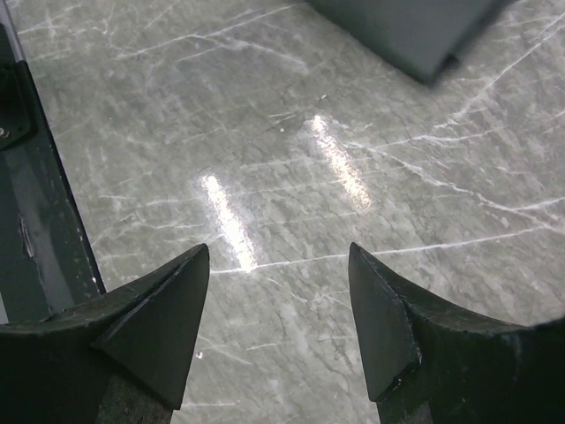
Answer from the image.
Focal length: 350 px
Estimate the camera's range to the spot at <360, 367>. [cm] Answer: 31.2 cm
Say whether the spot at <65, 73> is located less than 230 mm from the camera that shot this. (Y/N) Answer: N
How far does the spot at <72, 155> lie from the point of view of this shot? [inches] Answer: 16.7 in
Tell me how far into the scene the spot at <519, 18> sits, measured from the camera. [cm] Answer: 34.0 cm
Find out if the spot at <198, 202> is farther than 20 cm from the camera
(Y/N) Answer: Y
